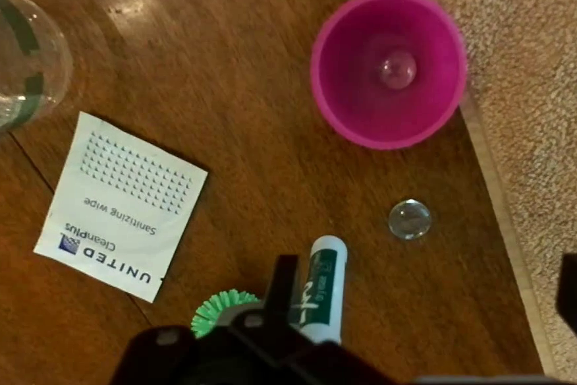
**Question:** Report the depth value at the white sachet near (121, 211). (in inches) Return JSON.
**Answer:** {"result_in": 9.4}

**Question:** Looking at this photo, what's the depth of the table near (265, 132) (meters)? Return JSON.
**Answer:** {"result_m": 0.226}

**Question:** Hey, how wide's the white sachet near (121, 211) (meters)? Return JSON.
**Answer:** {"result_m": 0.065}

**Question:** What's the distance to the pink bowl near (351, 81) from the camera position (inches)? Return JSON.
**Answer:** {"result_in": 8.1}

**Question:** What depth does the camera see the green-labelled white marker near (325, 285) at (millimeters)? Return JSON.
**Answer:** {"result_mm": 196}

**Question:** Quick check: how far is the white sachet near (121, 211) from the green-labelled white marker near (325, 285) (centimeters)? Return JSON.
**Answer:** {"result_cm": 11.5}

